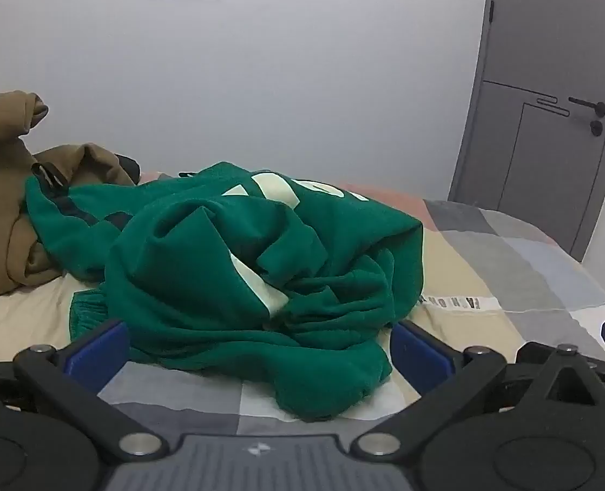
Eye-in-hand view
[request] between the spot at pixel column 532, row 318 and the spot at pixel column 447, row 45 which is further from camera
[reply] The spot at pixel column 447, row 45
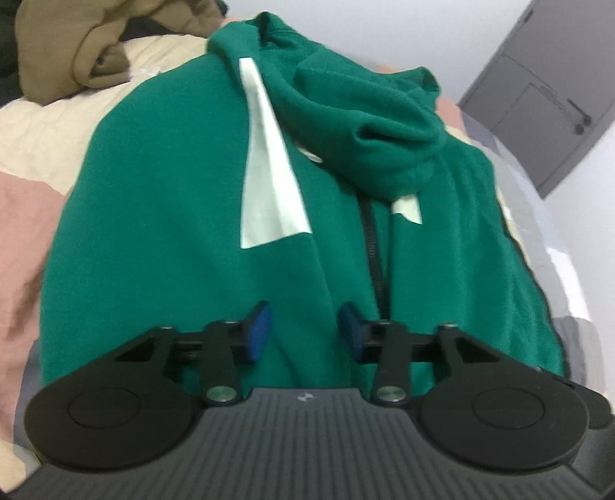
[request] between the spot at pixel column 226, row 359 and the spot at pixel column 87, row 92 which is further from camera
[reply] The spot at pixel column 87, row 92
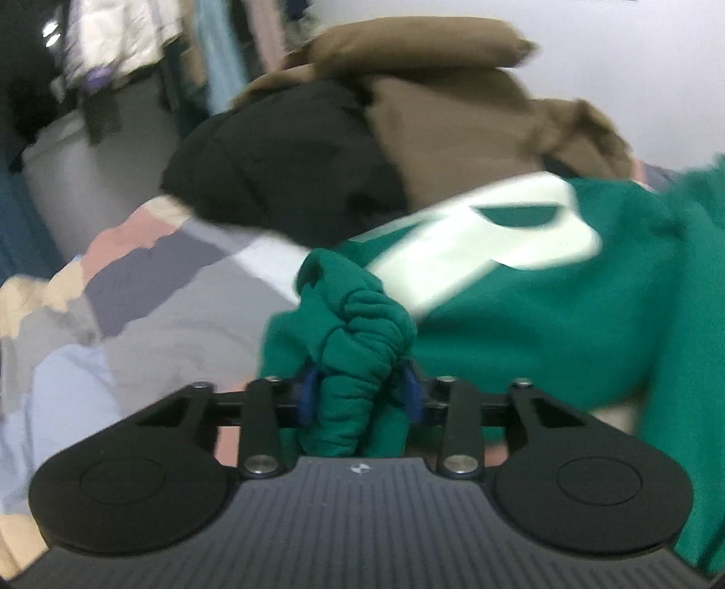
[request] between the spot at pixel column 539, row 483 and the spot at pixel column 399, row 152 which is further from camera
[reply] The spot at pixel column 399, row 152
